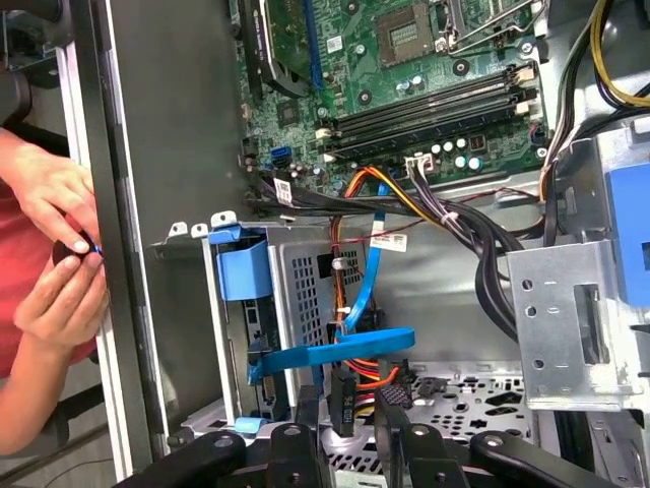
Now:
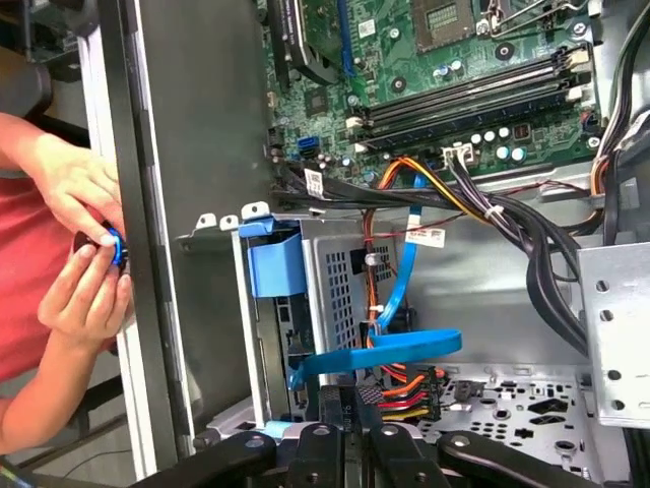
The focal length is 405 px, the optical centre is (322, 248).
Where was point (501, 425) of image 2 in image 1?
[458, 417]
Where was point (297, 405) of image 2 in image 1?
[265, 401]
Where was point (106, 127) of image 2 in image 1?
[84, 136]
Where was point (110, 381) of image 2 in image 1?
[91, 389]
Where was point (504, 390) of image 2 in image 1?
[466, 386]
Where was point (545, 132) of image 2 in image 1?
[499, 143]
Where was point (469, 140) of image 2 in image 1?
[430, 150]
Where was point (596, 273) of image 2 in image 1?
[522, 273]
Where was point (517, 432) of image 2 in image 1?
[472, 423]
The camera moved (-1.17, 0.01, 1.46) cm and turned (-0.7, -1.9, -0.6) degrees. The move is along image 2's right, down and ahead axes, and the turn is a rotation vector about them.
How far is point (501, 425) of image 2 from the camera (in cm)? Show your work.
In image 1: (458, 417)
Lens distortion: small
Corrected for the turn = (458, 417) rotated by (0.7, 1.9, 0.6) degrees = (471, 415)
Disparity in x = 471 - 501 = -30 px
Pixels from centre = 471 - 322 = 149 px
Depth = (focal length * move right - pixels from centre * move ahead) / disparity = (405 * (-1.17) - 149 * 1.46) / (-30) = (-473.85 - 217.54) / (-30) = -691.39 / (-30) = 23.0 cm
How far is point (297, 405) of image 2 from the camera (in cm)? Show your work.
In image 1: (265, 401)
Lens distortion: small
Corrected for the turn = (265, 401) rotated by (0.7, 1.9, 0.6) degrees = (277, 394)
Disparity in x = 277 - 297 = -20 px
Pixels from centre = 277 - 322 = -45 px
Depth = (focal length * move right - pixels from centre * move ahead) / disparity = (405 * (-1.17) - (-45) * 1.46) / (-20) = (-473.85 - (-65.7)) / (-20) = -408.15 / (-20) = 20.4 cm
